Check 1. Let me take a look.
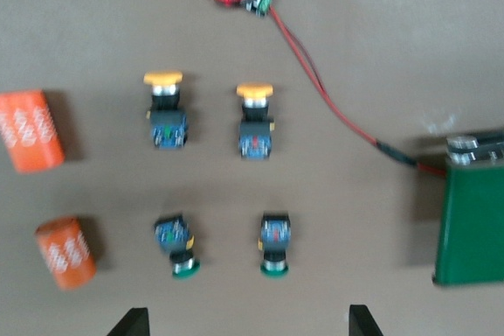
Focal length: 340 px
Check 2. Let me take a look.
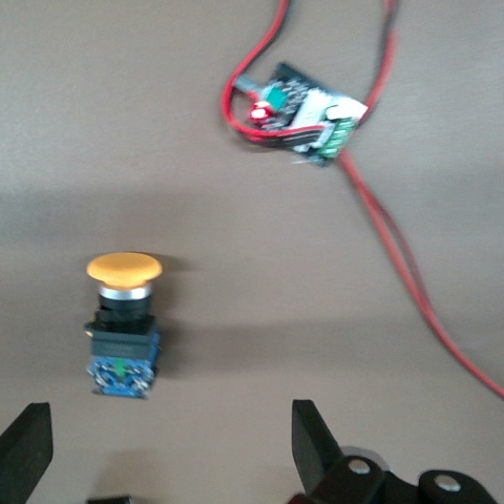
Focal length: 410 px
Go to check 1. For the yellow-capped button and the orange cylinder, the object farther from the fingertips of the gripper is the orange cylinder.
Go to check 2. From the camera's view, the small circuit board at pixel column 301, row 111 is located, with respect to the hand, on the right.
